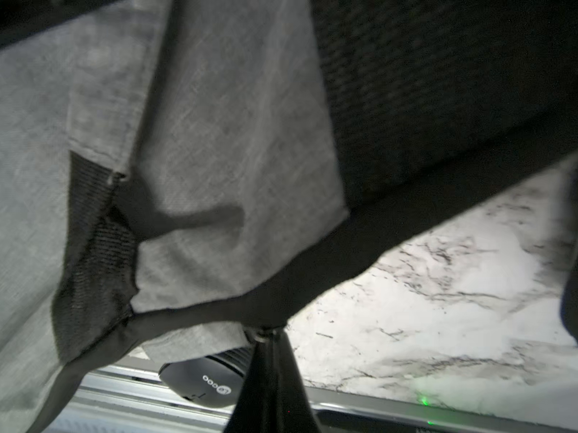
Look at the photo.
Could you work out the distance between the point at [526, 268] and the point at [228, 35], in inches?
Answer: Best guess: 6.8 in.
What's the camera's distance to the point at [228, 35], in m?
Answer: The point at [228, 35] sits about 0.071 m away.
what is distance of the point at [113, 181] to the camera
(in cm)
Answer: Looks like 8.7 cm.
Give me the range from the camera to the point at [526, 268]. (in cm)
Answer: Roughly 13.4 cm from the viewpoint.
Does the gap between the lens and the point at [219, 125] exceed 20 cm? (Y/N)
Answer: N
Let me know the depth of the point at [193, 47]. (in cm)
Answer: Close to 7.2 cm.
